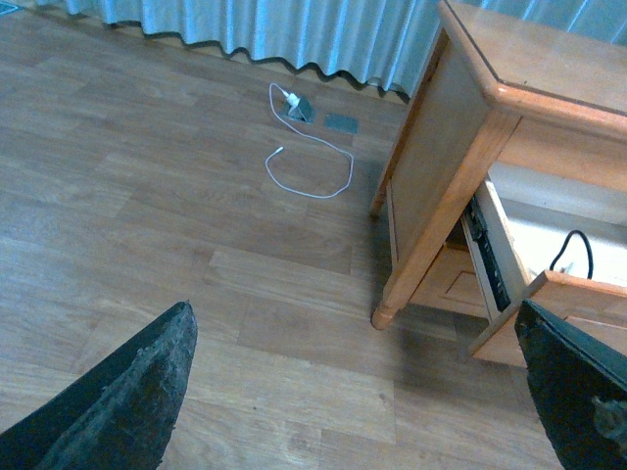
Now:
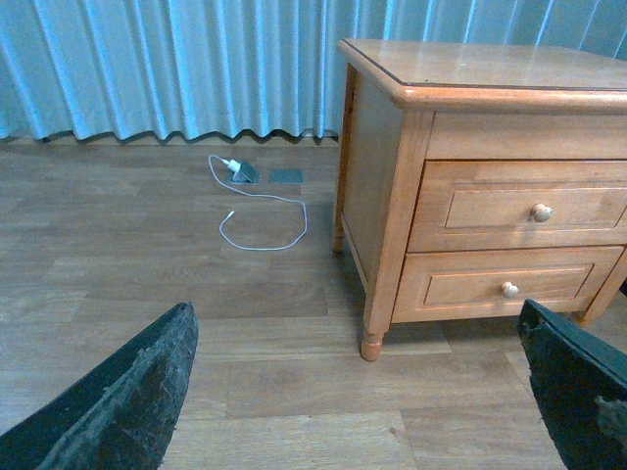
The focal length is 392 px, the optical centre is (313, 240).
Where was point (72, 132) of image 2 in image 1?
[140, 24]
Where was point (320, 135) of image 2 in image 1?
[386, 87]
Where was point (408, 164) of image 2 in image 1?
[476, 161]
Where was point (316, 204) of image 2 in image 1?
[365, 160]
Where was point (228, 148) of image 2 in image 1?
[290, 78]
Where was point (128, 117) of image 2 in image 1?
[198, 21]
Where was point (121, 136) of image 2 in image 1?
[188, 40]
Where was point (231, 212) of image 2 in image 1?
[280, 148]
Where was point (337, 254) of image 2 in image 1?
[373, 217]
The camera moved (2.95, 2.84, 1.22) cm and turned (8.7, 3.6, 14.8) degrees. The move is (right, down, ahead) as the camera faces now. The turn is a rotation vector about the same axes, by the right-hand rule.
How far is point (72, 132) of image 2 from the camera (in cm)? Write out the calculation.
Match in image 1: (140, 24)
Lens distortion: small
With the camera's turn undone = (140, 24) rotated by (-8.7, -3.6, -14.8) degrees = (80, 141)
Parallax in y = 141 - 132 = 9 px, too small to triangulate
Depth ≈ 160.5 cm
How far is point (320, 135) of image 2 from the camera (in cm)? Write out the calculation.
Match in image 1: (386, 87)
Lens distortion: small
With the camera's turn undone = (386, 87) rotated by (-8.7, -3.6, -14.8) degrees = (326, 143)
Parallax in y = 143 - 135 = 8 px, too small to triangulate
Depth ≈ 170.2 cm
